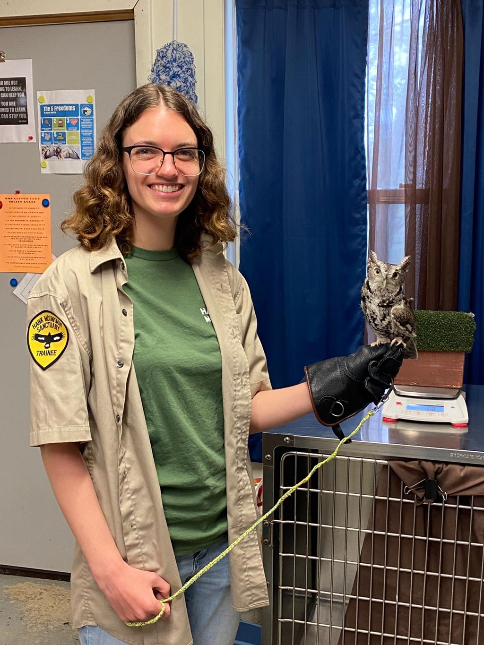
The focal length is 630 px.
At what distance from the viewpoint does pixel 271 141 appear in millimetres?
2096

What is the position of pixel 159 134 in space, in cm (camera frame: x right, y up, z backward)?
(-15, 33, -112)

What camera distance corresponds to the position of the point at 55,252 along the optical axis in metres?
2.47

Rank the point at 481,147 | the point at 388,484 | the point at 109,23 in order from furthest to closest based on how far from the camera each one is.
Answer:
the point at 109,23, the point at 481,147, the point at 388,484

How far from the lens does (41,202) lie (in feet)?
8.02

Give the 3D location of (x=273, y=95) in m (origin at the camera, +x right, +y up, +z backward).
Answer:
(0.10, 0.74, -2.07)

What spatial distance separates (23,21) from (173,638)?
7.11 ft

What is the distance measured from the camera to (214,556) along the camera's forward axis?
3.97ft

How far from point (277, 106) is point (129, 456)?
1.41 meters

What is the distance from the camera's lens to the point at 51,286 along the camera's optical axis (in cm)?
106

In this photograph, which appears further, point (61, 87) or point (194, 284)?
point (61, 87)

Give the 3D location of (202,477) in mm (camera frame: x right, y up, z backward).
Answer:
(-73, -282, -1150)

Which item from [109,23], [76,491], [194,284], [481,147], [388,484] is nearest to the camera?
[76,491]

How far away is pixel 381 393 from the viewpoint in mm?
1262

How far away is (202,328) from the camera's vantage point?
1.18 m

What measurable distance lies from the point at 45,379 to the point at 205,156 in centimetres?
53

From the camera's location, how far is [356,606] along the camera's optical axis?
1.51 meters

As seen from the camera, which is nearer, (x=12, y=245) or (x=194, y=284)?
(x=194, y=284)

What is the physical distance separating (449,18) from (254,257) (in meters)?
0.93

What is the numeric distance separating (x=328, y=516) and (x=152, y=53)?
1.64 meters

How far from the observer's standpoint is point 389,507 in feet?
4.90

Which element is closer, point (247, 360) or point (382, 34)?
point (247, 360)

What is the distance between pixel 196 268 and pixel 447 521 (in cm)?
82
